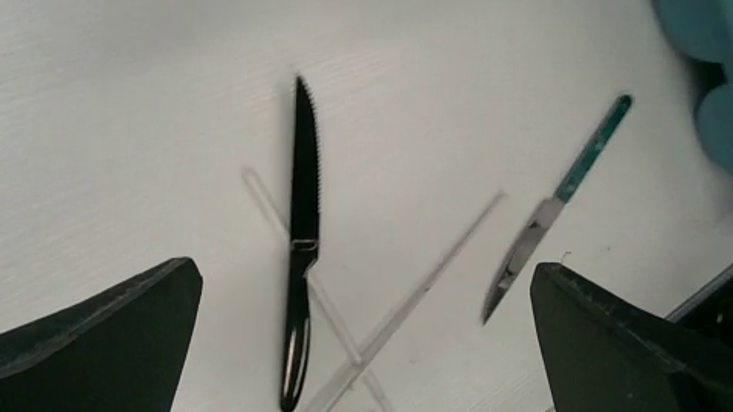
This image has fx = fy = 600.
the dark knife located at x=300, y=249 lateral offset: left: 5 centimeters
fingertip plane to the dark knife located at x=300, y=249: 14 centimeters
